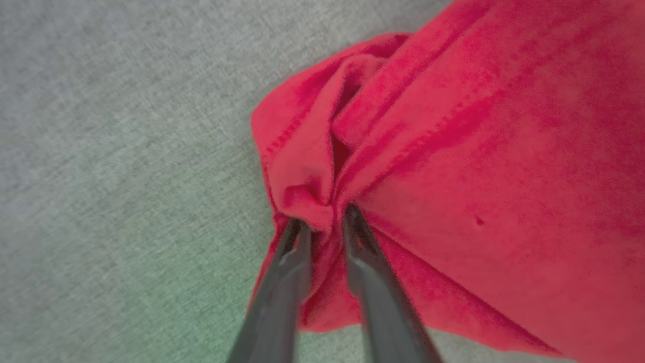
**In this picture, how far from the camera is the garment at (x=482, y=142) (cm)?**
I'd estimate 9.5cm.

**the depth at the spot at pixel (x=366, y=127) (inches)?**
3.5in or so.

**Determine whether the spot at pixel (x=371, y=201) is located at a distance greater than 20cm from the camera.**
no

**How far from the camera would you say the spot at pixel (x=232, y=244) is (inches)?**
Estimated at 3.9in.

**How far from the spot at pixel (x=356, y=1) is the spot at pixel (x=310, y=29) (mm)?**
18mm or so.

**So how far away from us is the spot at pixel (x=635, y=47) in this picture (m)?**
0.088m.

